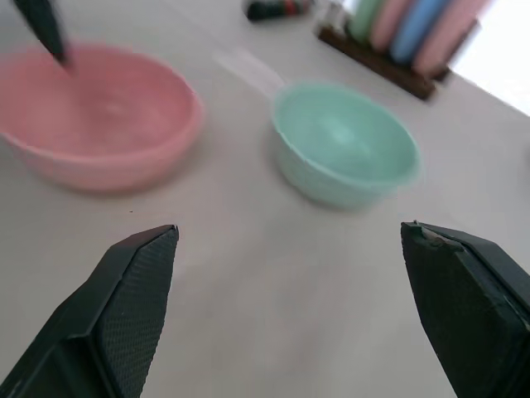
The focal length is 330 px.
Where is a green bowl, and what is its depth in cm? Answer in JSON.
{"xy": [343, 152], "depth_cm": 33.5}
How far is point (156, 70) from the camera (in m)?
0.270
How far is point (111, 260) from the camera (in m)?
0.072
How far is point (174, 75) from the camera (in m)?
0.268
